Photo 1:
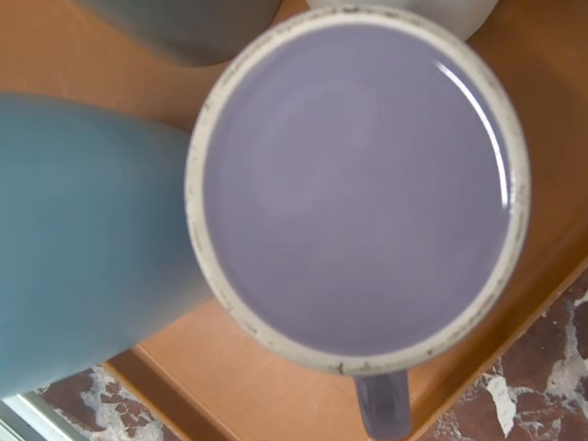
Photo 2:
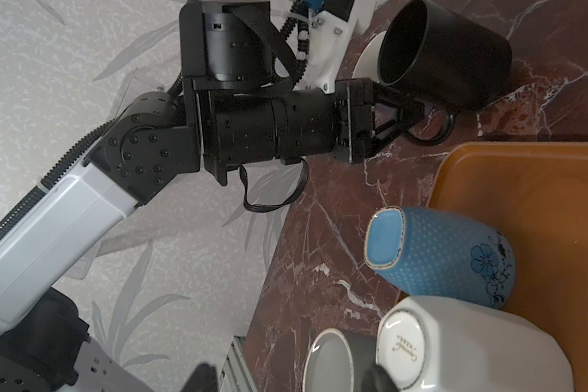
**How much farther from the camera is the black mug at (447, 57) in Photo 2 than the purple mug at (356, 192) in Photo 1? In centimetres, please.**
25.7 cm

